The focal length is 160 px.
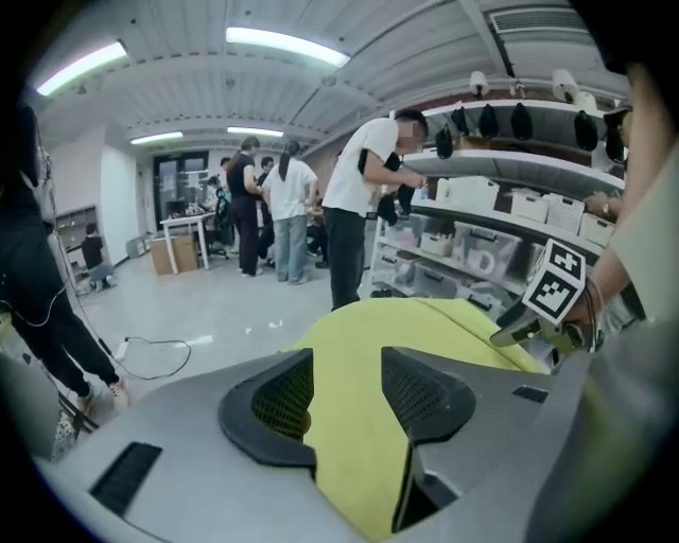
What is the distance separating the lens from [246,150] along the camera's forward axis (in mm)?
1311

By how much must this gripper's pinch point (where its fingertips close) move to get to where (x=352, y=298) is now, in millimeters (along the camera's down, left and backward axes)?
(138, -50, -963)

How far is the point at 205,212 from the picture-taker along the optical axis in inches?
90.10

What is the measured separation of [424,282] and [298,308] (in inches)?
45.75

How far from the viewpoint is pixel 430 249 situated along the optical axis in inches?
49.00

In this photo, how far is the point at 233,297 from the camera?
4.658ft

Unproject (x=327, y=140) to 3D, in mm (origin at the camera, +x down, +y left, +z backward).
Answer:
(-3098, 404, -3208)

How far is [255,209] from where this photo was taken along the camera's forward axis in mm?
1607

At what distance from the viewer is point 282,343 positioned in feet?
3.385

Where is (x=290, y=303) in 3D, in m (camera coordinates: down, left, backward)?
(0.318, 0.511, -1.461)

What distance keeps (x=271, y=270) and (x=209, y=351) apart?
4.498 feet

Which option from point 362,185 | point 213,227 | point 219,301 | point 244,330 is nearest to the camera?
point 362,185

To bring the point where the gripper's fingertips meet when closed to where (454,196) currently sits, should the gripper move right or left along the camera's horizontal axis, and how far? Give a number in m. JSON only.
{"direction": "right", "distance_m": 0.874}

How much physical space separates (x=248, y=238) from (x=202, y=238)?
0.820 m

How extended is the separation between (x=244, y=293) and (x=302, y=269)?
2.235 ft

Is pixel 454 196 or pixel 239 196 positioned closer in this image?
pixel 454 196

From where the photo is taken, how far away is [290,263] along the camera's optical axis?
172.2cm

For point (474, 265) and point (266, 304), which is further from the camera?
point (266, 304)

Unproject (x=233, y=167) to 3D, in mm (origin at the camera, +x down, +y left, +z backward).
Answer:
(-1049, 1116, -1273)

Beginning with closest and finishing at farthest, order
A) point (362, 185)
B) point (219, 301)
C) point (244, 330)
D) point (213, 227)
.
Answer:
point (362, 185) → point (244, 330) → point (219, 301) → point (213, 227)

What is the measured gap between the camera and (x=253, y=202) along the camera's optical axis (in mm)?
1551

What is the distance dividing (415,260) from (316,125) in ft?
12.862

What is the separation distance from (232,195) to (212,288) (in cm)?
105.3

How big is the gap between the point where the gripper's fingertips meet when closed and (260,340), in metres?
1.174

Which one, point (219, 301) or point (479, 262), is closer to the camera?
point (479, 262)

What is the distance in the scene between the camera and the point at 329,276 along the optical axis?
6.939 feet

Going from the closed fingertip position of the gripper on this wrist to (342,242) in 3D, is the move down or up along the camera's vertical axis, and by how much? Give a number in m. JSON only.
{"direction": "up", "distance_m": 0.208}
